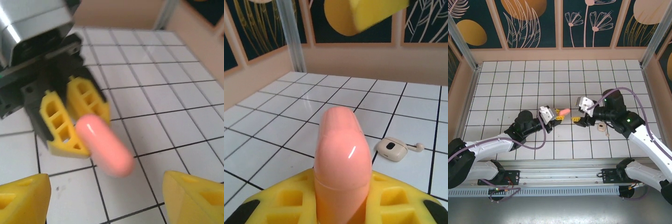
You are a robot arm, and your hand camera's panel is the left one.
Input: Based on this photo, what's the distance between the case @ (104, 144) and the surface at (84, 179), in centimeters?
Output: 23.0 centimeters
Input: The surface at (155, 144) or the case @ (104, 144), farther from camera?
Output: the surface at (155, 144)
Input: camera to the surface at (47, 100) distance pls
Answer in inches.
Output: 5.6 inches
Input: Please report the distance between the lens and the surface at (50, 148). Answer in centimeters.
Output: 14.8 centimeters
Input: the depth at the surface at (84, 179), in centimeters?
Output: 33.9 centimeters
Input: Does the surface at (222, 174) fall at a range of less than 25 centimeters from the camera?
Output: nope
